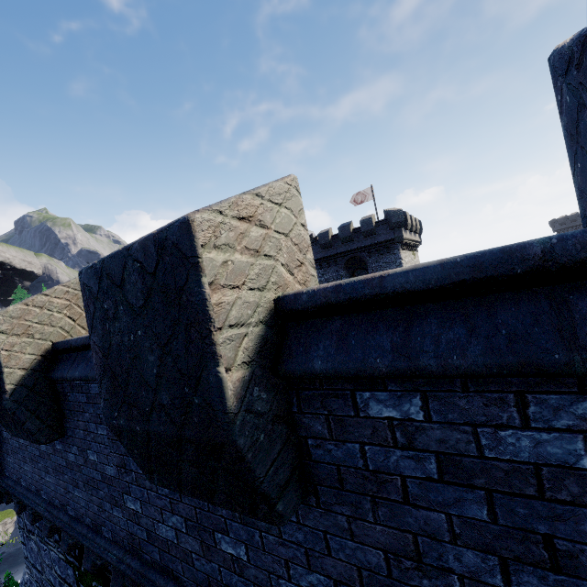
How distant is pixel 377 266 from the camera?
31.0 meters

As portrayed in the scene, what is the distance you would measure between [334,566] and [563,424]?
1573 mm

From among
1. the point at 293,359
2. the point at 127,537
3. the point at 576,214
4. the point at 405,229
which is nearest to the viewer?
the point at 293,359

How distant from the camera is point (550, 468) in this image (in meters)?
1.19

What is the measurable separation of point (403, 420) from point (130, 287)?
68.3 inches

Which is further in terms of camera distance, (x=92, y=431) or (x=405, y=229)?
(x=405, y=229)

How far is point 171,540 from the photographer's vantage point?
2826 mm

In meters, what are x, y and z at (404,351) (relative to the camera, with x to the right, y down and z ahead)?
(0.53, 0.28, 1.40)

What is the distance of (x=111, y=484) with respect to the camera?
3422mm

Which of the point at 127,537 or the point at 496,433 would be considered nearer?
the point at 496,433

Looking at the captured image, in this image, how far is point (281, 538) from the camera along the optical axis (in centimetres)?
204

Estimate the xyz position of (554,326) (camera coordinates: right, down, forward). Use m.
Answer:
(1.00, 0.13, 1.12)

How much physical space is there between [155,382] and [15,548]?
385ft

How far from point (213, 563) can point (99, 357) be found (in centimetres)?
200

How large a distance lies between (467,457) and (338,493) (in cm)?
79

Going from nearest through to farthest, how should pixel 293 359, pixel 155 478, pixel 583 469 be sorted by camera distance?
pixel 583 469, pixel 293 359, pixel 155 478

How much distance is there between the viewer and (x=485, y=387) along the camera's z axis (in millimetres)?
1286

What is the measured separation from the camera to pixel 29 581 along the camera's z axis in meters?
7.85

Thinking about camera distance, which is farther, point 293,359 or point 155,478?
point 155,478

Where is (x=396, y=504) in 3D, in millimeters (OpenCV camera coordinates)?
(548, 1123, 1560)

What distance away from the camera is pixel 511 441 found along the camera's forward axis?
1.25 metres

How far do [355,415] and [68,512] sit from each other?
517 cm

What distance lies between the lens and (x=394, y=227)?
95.2ft
